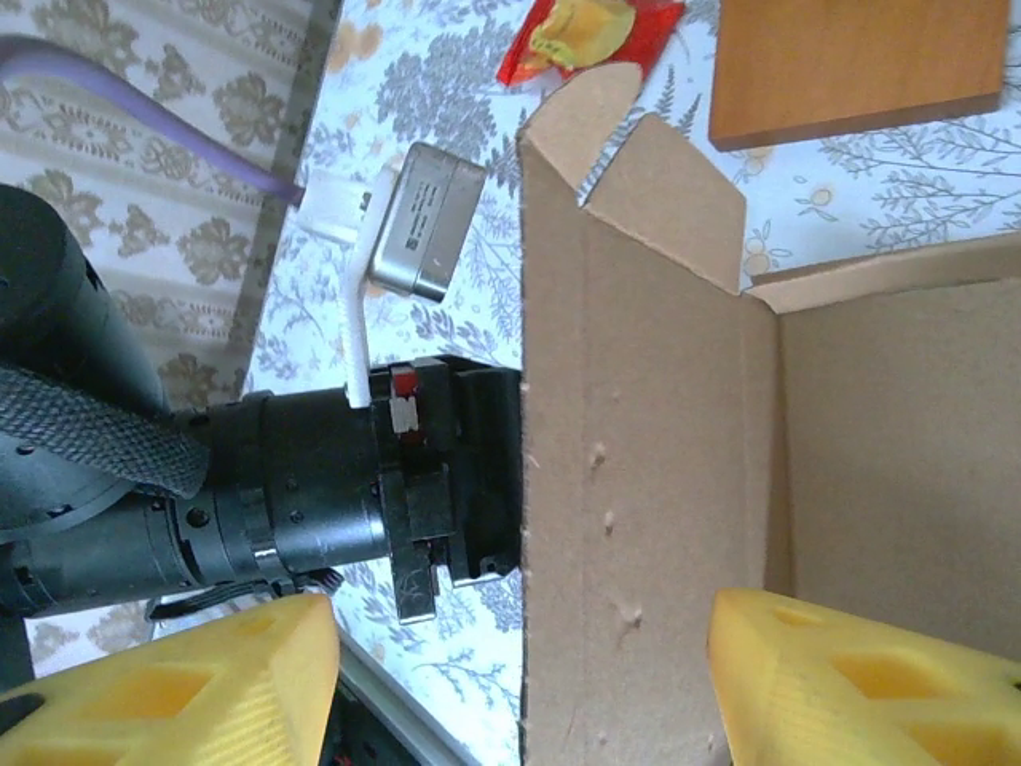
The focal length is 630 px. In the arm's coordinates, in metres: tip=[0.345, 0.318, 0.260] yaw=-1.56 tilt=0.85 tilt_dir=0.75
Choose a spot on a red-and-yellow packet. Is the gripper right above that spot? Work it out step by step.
Red-and-yellow packet: pixel (589, 32)
Going straight down, the gripper lands at: (841, 517)
Offset right in the image ≈ -0.095 m
Offset up in the image ≈ 0.268 m
Image right, in the arm's axes = (cos(yaw), sin(yaw)) = (cos(-1.56), sin(-1.56)) = (0.011, -1.000)
Image up, in the arm's axes = (-sin(yaw), cos(yaw)) = (1.000, 0.011)
Move = offset right × image right + offset up × image up = -0.095 × (0.011, -1.000) + 0.268 × (1.000, 0.011) = (0.267, 0.098) m
New position = tip + move = (0.345, 0.318) + (0.267, 0.098) = (0.612, 0.416) m
Distance to move = √(0.267² + 0.098²) = 0.284 m
Lined up (within 0.02 m)? 0.284 ≥ 0.02, so no
